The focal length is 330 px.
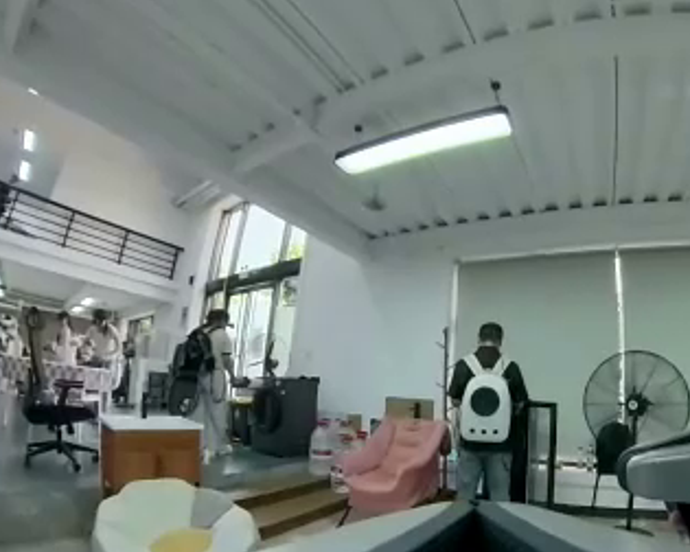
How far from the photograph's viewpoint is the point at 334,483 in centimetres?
293.8

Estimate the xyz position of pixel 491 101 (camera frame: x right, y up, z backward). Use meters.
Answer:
(0.871, 1.196, -1.988)

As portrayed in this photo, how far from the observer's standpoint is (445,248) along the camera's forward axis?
3.790m

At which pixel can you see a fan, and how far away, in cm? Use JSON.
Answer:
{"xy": [634, 401], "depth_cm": 158.7}

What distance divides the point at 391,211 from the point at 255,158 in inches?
61.42

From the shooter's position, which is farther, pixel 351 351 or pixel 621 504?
pixel 351 351

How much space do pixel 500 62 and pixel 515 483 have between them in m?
2.875

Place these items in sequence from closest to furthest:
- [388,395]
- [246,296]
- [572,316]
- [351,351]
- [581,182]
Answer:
1. [581,182]
2. [572,316]
3. [388,395]
4. [351,351]
5. [246,296]

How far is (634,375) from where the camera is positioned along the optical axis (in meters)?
1.661

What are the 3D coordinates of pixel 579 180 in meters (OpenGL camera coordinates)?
(1.954, 0.944, -2.423)

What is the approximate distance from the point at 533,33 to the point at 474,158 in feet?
4.044

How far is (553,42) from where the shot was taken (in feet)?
4.446

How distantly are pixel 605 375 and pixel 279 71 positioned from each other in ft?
10.141

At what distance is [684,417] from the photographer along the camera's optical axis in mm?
1294

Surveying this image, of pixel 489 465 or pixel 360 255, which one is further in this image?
pixel 360 255

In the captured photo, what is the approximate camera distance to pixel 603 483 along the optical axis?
1.869 metres

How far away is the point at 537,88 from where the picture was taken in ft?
5.779

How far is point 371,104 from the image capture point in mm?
2090
